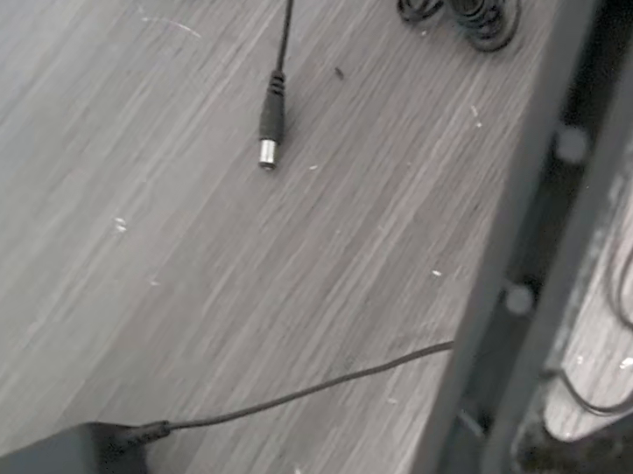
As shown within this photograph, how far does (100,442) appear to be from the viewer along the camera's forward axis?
0.670 feet

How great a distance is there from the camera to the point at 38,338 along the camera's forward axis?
0.838ft

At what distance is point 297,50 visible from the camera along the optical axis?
0.260 m

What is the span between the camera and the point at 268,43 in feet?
0.876

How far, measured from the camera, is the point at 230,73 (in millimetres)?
268

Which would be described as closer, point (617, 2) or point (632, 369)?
point (617, 2)

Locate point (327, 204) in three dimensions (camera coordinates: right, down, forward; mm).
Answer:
(6, -11, 230)

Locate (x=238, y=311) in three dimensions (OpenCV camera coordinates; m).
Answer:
(-0.025, 0.026, 0.228)

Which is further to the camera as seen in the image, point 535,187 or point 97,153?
point 97,153

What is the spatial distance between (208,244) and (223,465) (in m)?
0.076

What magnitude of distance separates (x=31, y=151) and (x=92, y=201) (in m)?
0.039

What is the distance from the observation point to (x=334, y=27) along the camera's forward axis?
0.847ft

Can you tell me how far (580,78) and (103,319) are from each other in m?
0.225

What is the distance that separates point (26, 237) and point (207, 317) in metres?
0.085

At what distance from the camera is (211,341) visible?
0.227m

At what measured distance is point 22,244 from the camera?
27.4cm

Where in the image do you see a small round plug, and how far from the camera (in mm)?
[269, 140], 242 mm
